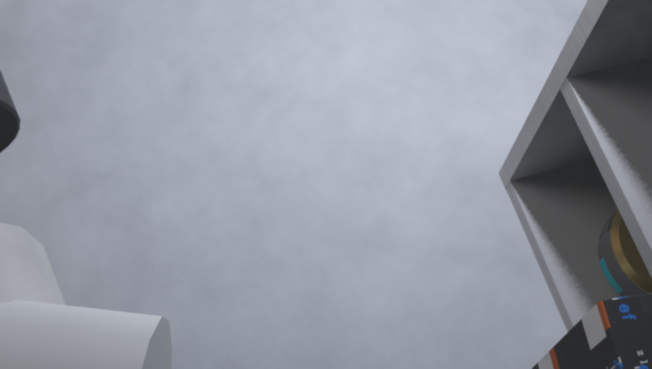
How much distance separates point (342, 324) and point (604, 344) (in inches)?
8.42

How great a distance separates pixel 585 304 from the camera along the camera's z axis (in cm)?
63.5

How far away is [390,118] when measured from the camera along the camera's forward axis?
2.317ft

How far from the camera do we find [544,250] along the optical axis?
651 mm

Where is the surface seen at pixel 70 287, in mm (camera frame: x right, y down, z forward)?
(-174, 70, 630)

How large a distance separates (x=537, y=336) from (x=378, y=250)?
0.124 metres

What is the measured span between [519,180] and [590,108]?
0.459 feet

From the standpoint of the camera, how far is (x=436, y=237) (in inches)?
26.16

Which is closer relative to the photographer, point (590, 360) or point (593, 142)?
point (590, 360)

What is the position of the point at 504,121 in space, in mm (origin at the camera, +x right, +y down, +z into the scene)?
(138, -48, 711)

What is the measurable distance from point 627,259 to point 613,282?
1.00 inches

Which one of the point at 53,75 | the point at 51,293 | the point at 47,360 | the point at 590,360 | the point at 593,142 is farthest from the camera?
the point at 53,75

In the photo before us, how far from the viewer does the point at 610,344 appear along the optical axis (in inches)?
17.86

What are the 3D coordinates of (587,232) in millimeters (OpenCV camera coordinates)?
(186, 34, 659)

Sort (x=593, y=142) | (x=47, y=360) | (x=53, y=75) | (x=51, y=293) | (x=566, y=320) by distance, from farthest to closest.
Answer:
(x=53, y=75) > (x=566, y=320) > (x=593, y=142) > (x=51, y=293) > (x=47, y=360)

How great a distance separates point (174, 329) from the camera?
622 millimetres

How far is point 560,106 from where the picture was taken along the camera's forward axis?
0.585 meters

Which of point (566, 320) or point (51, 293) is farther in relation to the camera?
point (566, 320)

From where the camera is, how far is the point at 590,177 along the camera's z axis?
67.9 cm

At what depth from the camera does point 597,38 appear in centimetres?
51.8

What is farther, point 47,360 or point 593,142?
point 593,142

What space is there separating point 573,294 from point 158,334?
391 mm

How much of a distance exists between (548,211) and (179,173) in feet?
0.881
